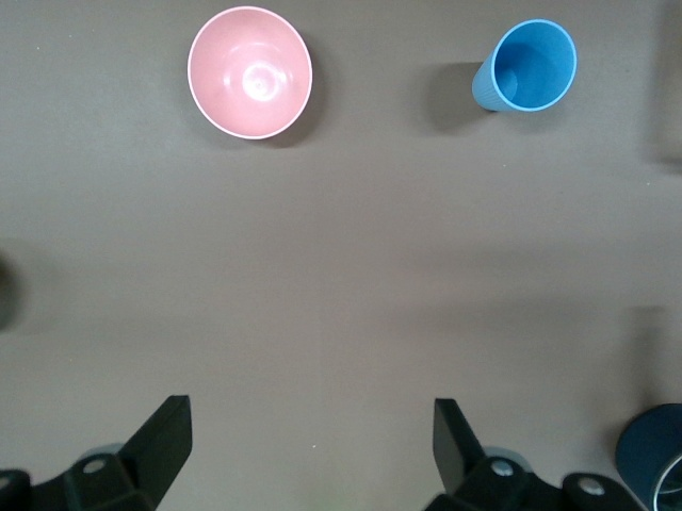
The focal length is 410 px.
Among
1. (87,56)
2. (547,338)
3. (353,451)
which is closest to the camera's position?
(87,56)

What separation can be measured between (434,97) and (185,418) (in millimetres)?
461

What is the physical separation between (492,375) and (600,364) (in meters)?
0.149

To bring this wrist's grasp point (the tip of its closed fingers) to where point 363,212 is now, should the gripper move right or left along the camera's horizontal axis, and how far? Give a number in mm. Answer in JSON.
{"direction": "right", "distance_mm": 36}

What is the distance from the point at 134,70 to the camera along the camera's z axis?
49.2 centimetres

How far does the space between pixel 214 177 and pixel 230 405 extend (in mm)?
317

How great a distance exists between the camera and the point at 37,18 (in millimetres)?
481

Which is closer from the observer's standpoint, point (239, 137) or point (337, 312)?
point (239, 137)

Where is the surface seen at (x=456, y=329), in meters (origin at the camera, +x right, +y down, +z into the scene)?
(0.152, 0.098, 0.556)

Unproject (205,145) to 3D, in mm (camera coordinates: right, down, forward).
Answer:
(-172, -139, 509)

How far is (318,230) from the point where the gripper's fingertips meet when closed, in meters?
0.378

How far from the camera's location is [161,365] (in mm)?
571

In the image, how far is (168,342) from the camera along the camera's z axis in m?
0.564

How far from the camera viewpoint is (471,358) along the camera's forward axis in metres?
0.564

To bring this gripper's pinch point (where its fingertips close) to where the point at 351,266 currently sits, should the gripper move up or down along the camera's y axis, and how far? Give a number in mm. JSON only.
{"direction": "up", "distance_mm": 47}

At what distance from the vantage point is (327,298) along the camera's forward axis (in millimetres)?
548

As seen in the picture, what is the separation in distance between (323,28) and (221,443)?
0.573 meters

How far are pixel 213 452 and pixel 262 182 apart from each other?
0.399 meters

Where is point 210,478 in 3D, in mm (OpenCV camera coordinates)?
(-198, 330, 608)

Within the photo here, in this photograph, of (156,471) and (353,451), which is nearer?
(156,471)

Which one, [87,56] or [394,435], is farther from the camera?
[394,435]

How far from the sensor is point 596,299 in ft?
1.790

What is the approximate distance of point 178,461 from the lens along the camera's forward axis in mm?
139

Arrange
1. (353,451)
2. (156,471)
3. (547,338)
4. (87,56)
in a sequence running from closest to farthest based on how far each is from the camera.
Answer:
(156,471)
(87,56)
(547,338)
(353,451)

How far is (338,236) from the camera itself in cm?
53.1

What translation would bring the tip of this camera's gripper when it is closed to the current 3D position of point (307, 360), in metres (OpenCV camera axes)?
(-0.039, 0.082, 0.403)
